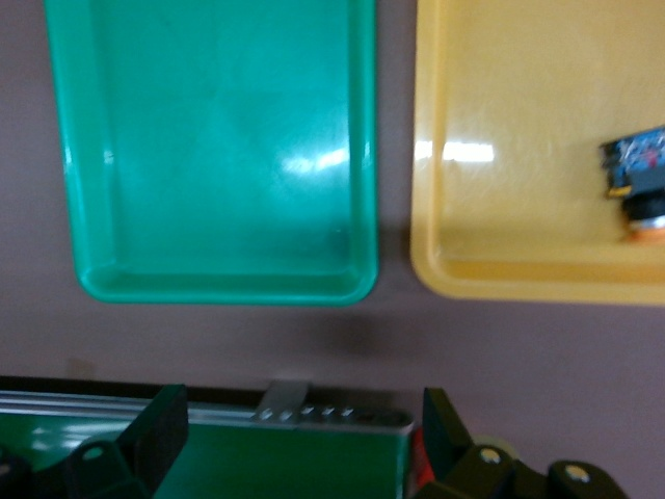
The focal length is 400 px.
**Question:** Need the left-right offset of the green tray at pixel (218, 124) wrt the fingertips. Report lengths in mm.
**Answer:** 83 left

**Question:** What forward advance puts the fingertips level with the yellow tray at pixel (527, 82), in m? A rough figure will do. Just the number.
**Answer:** 0.15

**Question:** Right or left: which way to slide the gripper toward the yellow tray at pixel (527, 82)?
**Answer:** right

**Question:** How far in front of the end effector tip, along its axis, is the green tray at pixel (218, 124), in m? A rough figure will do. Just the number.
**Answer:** 0.18

